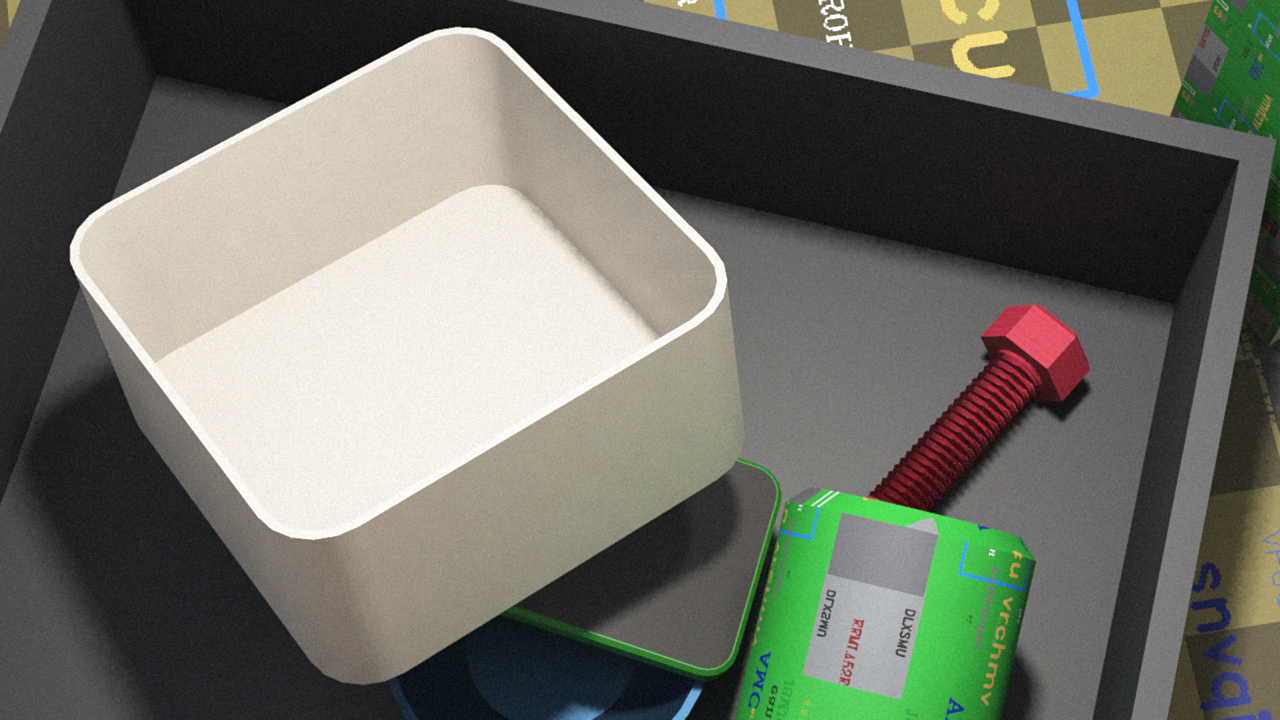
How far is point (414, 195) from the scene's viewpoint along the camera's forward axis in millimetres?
868

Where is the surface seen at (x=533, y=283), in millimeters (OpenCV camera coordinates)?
(-35, -25, 850)

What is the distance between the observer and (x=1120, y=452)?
0.89m

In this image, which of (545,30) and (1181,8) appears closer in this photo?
(545,30)

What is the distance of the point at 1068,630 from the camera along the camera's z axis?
2.843 ft

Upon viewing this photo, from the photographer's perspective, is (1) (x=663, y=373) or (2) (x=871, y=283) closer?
(1) (x=663, y=373)

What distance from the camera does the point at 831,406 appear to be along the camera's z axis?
89.8cm

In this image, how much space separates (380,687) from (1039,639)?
0.22 meters

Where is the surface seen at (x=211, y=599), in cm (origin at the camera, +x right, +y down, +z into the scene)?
(-14.6, 8.2, 87.7)

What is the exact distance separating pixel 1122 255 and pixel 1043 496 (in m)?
0.09

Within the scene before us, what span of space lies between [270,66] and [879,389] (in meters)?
0.25

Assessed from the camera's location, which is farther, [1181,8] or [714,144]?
[1181,8]

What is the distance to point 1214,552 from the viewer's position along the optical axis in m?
0.88

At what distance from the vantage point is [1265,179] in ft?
2.62

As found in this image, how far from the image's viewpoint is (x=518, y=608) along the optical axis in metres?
0.82

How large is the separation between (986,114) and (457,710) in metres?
0.26

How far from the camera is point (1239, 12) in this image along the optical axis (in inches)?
30.64
